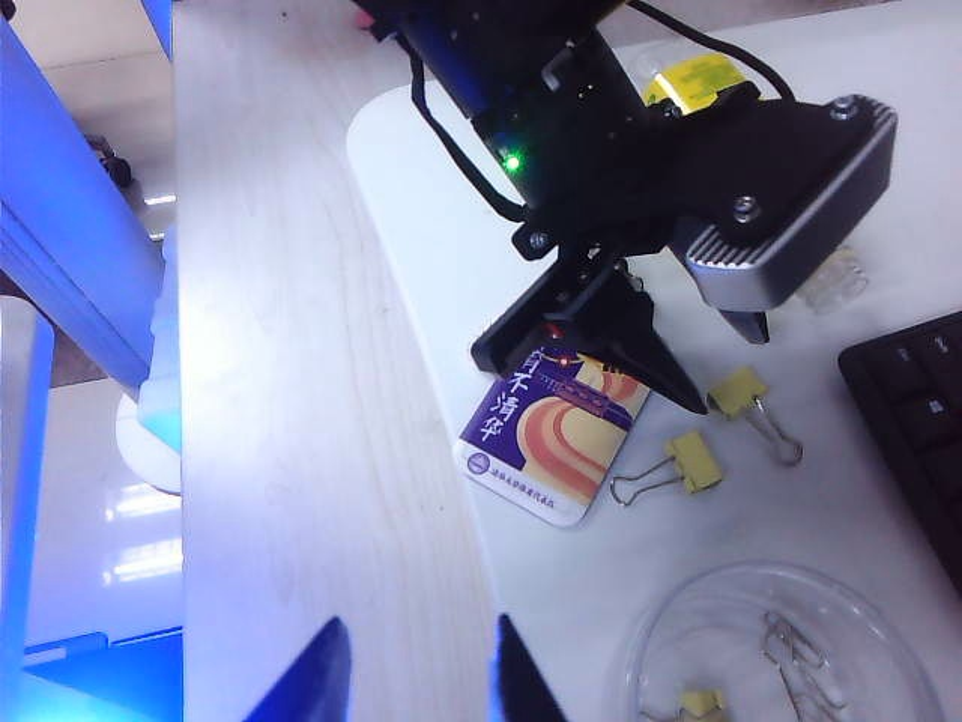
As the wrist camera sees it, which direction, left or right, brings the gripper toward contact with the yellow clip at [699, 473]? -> Right
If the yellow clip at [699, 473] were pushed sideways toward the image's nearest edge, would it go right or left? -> Right
